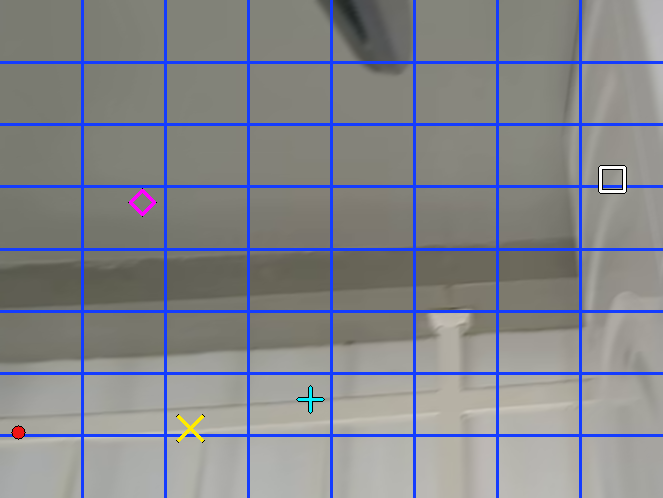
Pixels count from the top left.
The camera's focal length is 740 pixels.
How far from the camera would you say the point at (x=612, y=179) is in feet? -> Around 2.0 ft.
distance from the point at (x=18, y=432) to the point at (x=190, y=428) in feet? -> Around 0.8 ft.
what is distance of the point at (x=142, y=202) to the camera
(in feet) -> Around 3.9 ft.
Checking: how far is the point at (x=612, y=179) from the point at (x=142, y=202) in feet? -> Around 2.5 ft.
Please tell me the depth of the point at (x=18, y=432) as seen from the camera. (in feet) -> Around 4.8 ft.
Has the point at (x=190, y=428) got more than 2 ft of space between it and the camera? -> Yes.
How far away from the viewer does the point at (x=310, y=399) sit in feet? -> Around 5.1 ft.
